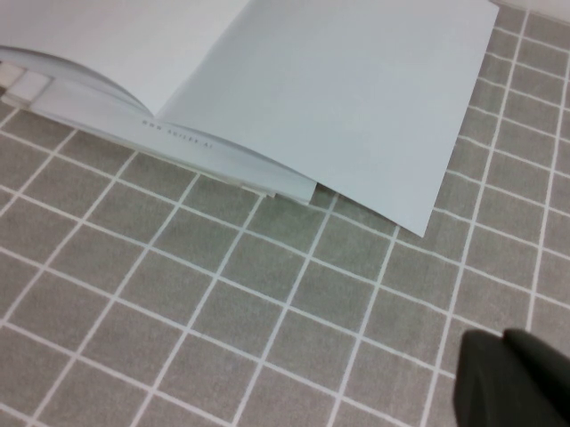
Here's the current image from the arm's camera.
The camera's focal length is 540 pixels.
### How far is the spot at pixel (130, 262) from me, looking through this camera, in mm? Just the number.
340

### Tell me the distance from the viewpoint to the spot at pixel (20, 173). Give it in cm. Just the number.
36.5

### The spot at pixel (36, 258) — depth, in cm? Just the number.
33.5

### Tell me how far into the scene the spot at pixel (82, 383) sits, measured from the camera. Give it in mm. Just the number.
299

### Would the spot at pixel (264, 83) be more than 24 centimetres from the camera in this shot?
Yes.

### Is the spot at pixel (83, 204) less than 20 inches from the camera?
Yes.

